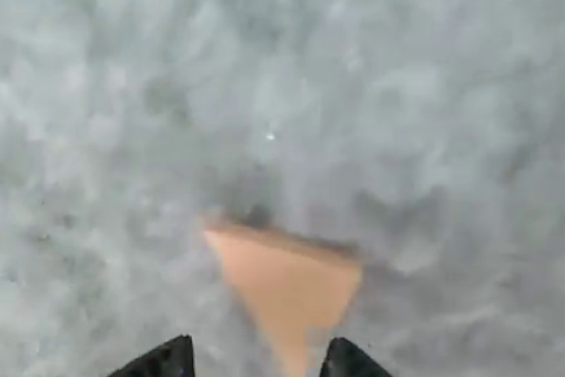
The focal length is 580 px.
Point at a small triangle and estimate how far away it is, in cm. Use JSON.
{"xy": [288, 285], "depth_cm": 13.1}
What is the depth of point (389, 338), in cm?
13.8
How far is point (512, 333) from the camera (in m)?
0.136
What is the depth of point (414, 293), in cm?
13.3
